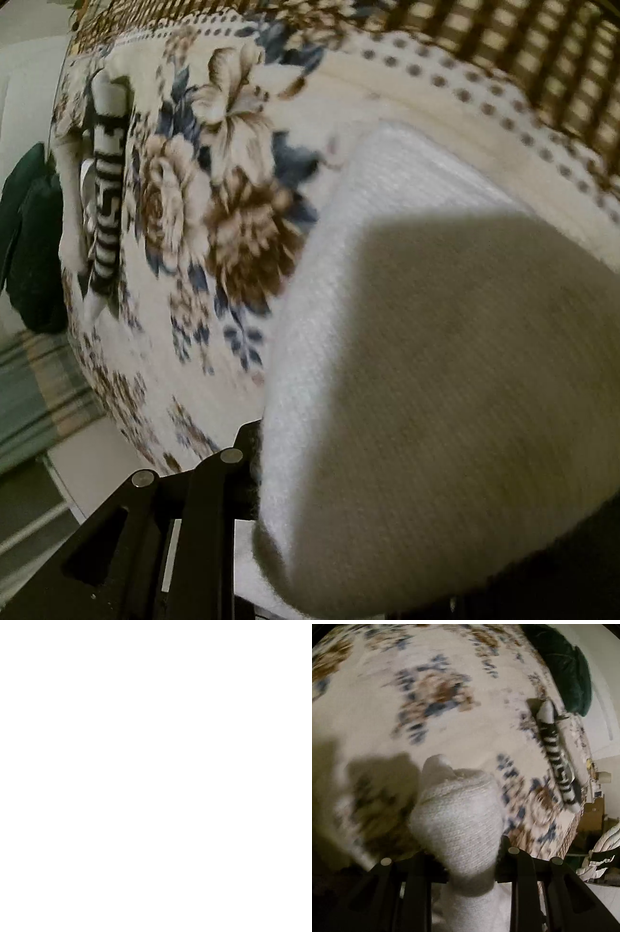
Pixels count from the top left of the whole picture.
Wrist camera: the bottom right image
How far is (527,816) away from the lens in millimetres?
417

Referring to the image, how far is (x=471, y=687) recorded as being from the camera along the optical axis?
1.128 ft

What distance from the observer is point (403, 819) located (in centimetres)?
25.1

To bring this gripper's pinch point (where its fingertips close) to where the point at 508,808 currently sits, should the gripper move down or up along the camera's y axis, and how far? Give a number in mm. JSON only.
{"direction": "down", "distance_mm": 41}

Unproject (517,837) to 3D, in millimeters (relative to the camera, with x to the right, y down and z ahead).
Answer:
(156, 179, 390)

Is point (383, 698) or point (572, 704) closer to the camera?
point (383, 698)

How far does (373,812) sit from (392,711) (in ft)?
0.64

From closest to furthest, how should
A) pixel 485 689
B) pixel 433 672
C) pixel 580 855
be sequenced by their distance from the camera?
pixel 433 672
pixel 485 689
pixel 580 855

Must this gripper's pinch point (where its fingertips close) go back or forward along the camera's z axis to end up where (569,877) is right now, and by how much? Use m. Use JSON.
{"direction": "back", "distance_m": 0.082}

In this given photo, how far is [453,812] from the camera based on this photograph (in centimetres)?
7.4

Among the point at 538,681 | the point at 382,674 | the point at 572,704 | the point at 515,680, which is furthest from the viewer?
the point at 572,704

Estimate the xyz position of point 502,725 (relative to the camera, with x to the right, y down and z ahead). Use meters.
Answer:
(0.103, -0.151, 0.390)

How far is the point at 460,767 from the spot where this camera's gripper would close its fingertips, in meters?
0.19

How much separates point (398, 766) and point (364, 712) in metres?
0.14

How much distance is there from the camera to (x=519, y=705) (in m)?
0.45

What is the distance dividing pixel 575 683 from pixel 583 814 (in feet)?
5.08

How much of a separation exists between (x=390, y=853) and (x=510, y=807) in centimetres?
31.9

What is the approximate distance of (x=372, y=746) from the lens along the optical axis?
0.23 metres

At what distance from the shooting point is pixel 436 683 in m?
0.29

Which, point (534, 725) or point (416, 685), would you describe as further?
point (534, 725)

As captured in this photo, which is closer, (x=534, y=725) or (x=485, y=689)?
(x=485, y=689)

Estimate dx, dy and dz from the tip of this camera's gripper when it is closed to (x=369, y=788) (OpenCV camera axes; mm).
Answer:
(-179, -23, 93)

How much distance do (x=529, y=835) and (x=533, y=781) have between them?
18.1 cm

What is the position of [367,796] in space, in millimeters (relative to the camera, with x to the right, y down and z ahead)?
(-179, 32, 218)

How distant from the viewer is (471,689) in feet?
1.12

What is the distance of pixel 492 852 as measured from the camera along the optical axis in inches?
3.04

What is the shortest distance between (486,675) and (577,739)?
91.9cm
